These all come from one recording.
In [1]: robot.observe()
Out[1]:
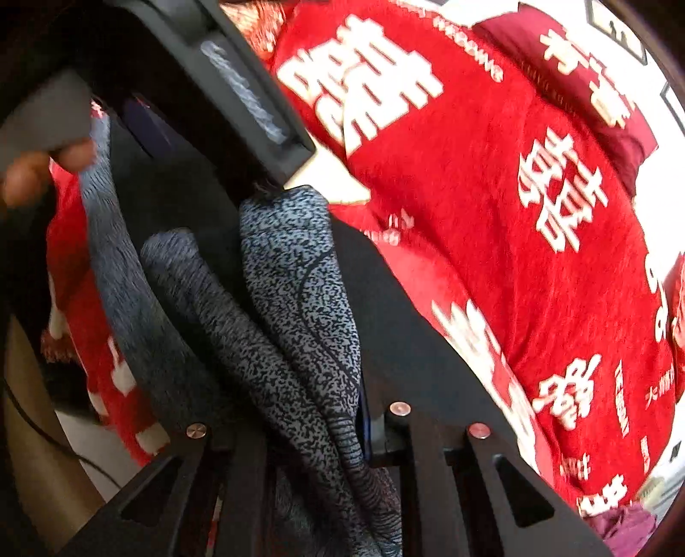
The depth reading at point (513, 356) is 47.8 centimeters.
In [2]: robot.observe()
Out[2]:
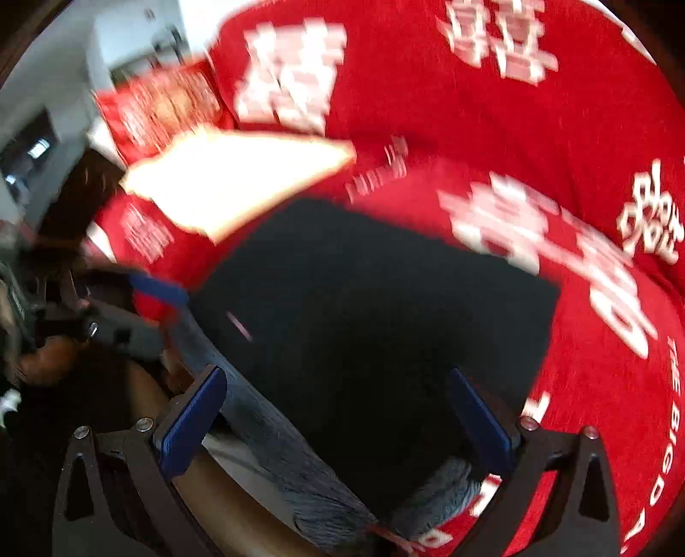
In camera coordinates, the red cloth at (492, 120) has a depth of 32.9 centimeters.
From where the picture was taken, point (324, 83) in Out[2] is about 47.2 centimeters away.
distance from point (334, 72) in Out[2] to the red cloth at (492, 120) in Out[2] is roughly 36.6 centimeters
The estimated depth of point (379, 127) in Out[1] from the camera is 47.2 centimeters.
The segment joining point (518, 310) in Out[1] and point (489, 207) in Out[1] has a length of 21.3 centimeters.
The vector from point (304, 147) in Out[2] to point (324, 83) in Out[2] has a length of 17.8 centimeters.
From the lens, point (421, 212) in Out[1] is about 49.5 centimeters away.
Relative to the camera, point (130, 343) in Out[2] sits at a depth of 10.7 centimeters.
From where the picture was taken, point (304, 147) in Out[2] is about 52.1 centimeters away.
